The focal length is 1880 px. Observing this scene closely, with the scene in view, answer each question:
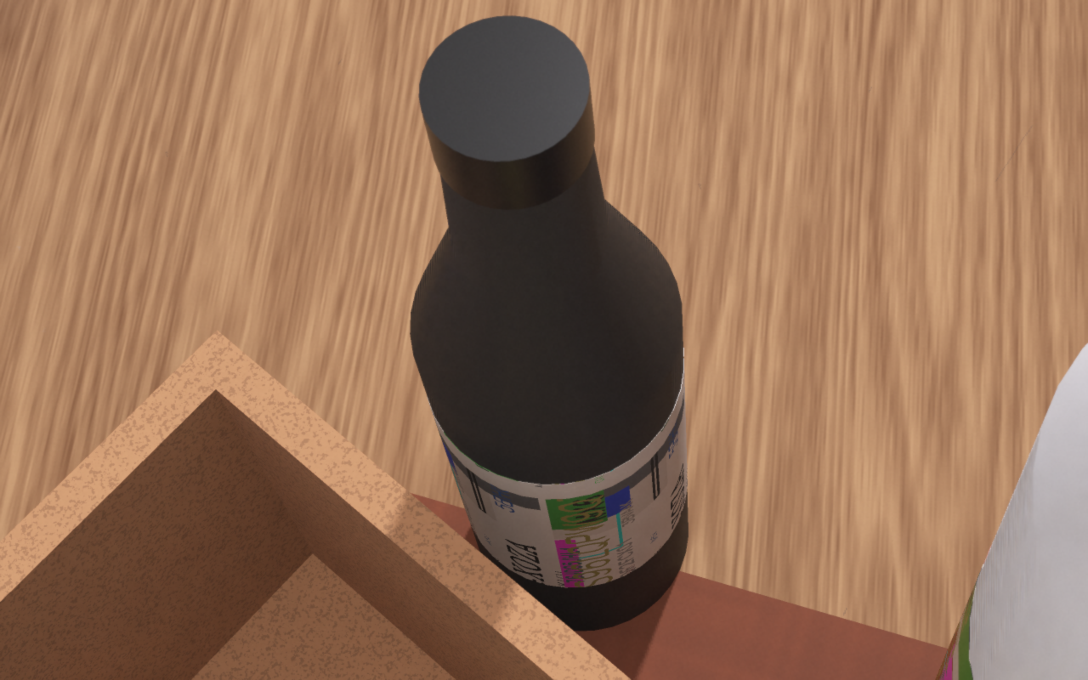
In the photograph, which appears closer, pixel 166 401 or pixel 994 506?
pixel 166 401

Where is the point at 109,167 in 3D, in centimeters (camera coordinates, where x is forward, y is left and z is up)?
(60.1, 13.9, 5.5)

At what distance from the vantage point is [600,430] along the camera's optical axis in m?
0.40

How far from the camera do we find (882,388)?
21.56 inches

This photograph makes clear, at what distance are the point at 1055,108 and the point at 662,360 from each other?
0.24m

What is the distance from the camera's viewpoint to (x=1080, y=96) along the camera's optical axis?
58.4 centimetres

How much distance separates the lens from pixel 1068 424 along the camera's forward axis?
0.933ft

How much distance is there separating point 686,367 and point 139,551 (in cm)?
17.9

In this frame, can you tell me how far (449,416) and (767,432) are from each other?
16.3 cm

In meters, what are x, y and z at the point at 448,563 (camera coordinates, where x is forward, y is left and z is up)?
(0.408, 0.021, -0.049)

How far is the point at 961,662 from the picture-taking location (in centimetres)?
36.6

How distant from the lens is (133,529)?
44.1cm

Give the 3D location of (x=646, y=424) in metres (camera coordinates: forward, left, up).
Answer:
(0.411, -0.022, -0.018)

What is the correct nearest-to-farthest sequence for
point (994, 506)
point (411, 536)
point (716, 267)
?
point (411, 536)
point (994, 506)
point (716, 267)

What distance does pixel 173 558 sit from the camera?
1.534 ft

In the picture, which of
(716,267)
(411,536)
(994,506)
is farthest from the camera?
(716,267)

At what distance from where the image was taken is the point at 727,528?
53.3 cm

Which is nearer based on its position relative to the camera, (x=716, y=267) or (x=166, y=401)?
(x=166, y=401)

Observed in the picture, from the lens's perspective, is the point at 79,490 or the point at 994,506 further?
the point at 994,506

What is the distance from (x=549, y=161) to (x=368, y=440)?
24.2 cm

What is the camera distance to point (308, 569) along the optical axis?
0.53 metres

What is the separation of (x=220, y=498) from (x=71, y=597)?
4.7 cm

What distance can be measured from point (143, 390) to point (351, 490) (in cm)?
16.9
